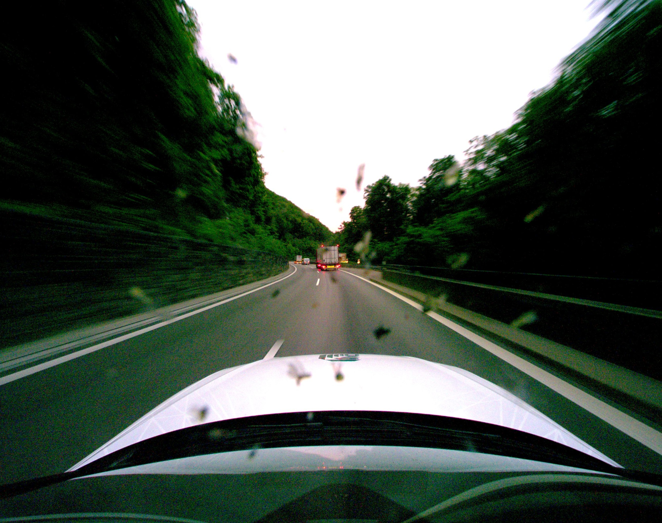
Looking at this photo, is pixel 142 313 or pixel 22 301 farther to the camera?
pixel 142 313

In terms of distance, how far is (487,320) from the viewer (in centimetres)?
560

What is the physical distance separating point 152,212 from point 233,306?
10.1 metres

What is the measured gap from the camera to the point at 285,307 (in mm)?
8341

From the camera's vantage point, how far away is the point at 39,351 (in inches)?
178

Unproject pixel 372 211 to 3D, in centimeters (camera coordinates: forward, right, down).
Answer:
(7380, 1109, -1437)

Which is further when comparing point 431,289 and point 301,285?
point 301,285

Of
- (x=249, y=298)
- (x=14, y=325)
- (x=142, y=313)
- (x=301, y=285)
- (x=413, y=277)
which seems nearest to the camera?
(x=14, y=325)

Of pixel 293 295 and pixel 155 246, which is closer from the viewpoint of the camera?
pixel 155 246

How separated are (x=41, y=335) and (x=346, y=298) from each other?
27.1ft

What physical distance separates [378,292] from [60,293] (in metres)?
10.1

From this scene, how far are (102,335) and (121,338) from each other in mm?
768

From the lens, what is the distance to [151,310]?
26.4 ft

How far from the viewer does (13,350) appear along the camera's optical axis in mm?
4533

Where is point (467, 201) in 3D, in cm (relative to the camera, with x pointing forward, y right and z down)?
(1354, 721, -318)

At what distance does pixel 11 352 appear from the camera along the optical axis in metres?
4.45

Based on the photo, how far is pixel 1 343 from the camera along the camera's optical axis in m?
4.49

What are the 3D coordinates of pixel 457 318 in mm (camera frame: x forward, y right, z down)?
(6066, 2975, 1422)

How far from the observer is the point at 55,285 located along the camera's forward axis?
541 cm

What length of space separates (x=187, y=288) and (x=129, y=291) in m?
2.88

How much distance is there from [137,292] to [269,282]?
1218 centimetres

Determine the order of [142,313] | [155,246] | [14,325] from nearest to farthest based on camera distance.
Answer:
[14,325]
[142,313]
[155,246]

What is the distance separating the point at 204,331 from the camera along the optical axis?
18.8 ft
